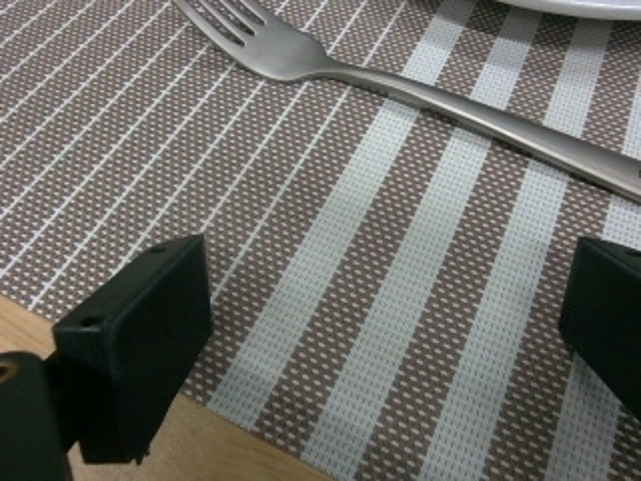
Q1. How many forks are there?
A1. Just one.

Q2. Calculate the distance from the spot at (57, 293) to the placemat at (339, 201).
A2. 7.3 cm

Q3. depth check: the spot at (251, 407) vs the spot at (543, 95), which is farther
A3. the spot at (543, 95)

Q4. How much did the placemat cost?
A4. The photo doesn't show what the placemat cost.

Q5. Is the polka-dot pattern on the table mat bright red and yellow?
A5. No, the mat is brown with whitish stripes.

